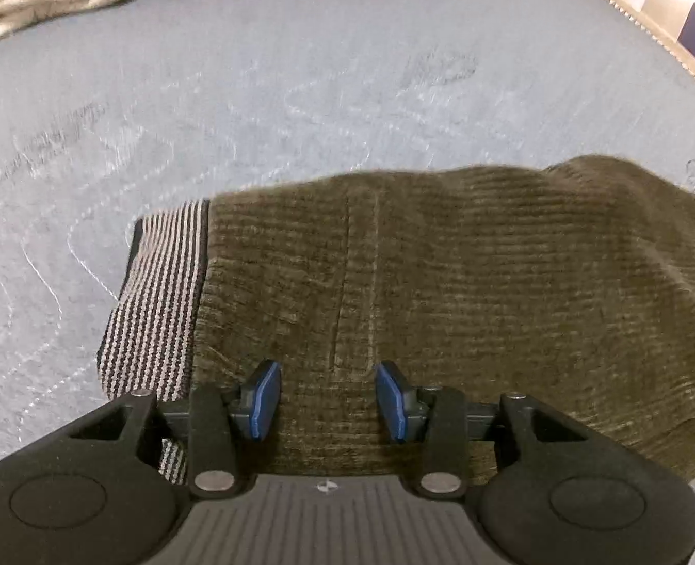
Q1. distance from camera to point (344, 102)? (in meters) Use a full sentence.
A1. From where the picture was taken, point (344, 102) is about 0.310 m away.

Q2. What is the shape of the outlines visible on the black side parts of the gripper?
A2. Round, slightly oval

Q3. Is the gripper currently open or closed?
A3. The gripper is open, with a gap between its two fingers.

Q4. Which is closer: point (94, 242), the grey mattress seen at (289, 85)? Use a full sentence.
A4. Of the two, point (94, 242) and the grey mattress seen at (289, 85), the one nearest the camera is point (94, 242).

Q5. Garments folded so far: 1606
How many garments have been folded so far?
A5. So far, 1606 garments have been folded.

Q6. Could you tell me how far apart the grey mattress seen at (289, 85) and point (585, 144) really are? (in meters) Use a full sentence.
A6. The real-world distance between the grey mattress seen at (289, 85) and point (585, 144) is approximately 0.303 m.

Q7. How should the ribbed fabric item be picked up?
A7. Pinch a fold gently and lift slowly.

